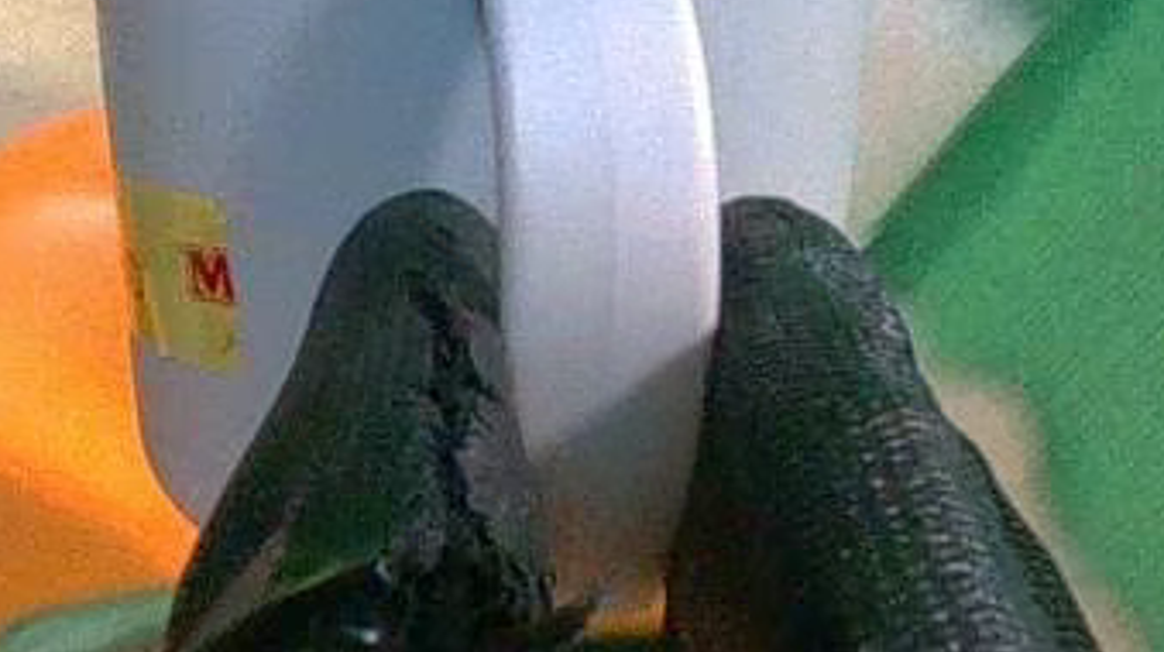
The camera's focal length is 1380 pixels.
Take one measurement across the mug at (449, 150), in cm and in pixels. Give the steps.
Actual size ≈ 7.2 cm
Edges: (115, 150), (853, 150)
Size in the image = 853 - 115 = 738 px
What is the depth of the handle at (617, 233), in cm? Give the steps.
Actual size ≈ 1.2 cm
Edges: (501, 245), (716, 223)
Size in the image = √((716 - 501)² + (245 - 223)²) = 216 px
Depth = focal length · actual size / size in the image = 1380 · 1.2 / 216 = 7.7 cm
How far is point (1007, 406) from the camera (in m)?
0.348
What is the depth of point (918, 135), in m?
0.328
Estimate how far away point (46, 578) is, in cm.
18.9
